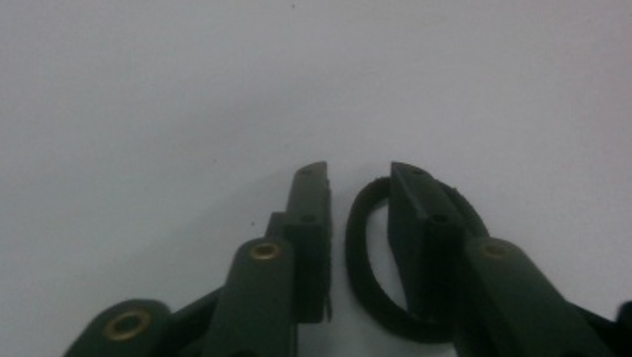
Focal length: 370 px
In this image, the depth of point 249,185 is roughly 12.5 centimeters.
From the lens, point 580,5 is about 18.5 centimeters away.
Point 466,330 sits 6.9 centimeters from the camera.
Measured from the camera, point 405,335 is 10.4 centimeters away.
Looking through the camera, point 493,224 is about 12.3 centimeters away.
